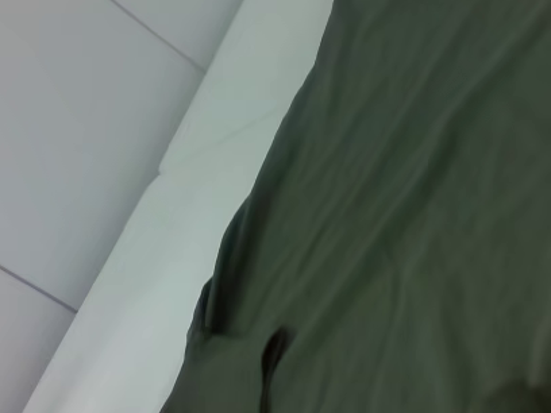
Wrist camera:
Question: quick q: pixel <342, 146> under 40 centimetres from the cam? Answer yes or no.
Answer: no

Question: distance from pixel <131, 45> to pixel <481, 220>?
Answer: About 803 millimetres apart.

